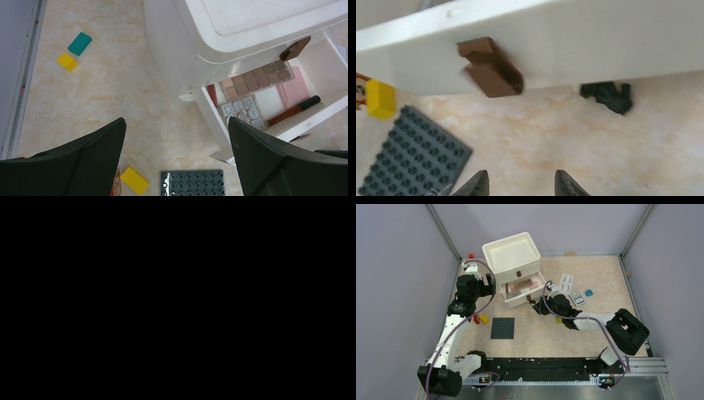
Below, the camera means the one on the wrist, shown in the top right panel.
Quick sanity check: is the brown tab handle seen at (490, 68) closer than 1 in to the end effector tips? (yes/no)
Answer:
No.
